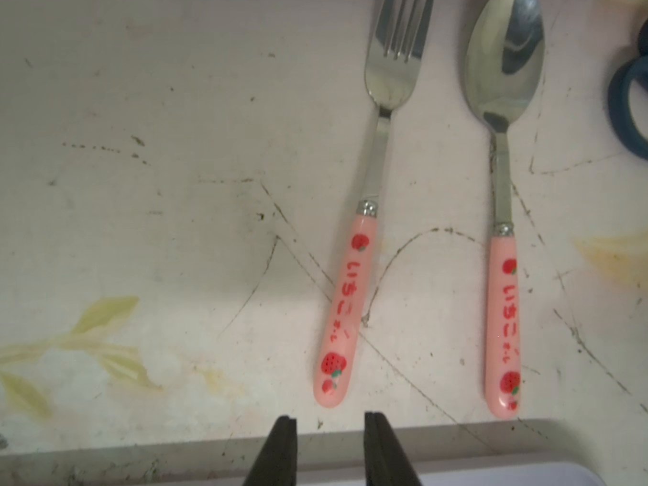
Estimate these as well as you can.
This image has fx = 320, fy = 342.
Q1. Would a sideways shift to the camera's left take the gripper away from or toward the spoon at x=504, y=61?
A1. Away from.

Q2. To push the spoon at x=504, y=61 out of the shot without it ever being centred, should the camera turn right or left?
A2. Left.

